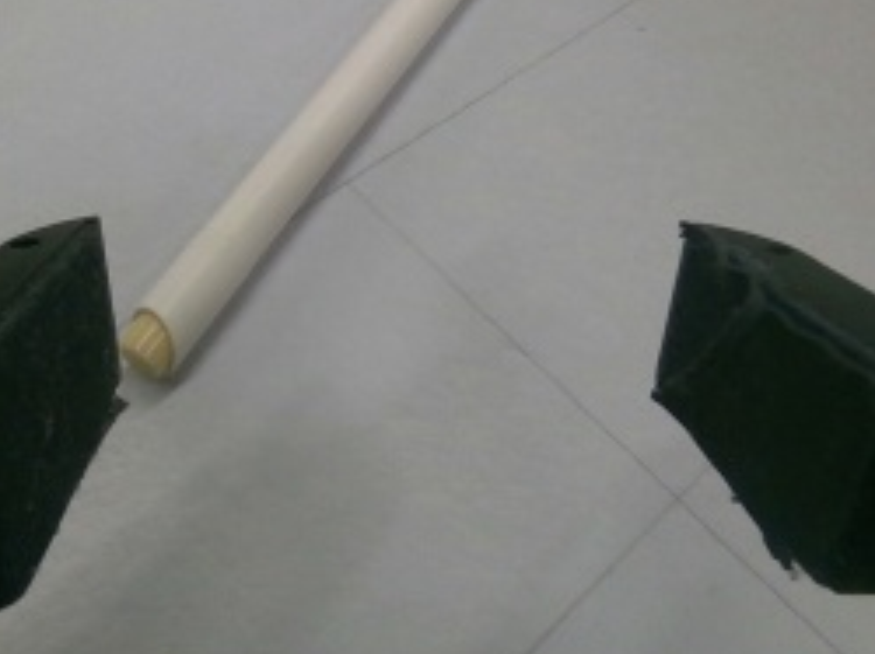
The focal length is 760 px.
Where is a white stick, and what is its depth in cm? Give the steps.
Pixel: (299, 148)
Endpoints: (284, 127), (334, 165)
Size in pixels = √((334 − 284)² + (165 − 127)²) = 63 px
Physical size ≈ 1.3 cm
Depth = focal length × physical size ÷ size in pixels = 760 × 1.3 ÷ 63 = 15.7 cm
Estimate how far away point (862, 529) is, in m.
0.073
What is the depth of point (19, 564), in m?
0.080
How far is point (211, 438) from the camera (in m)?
0.136
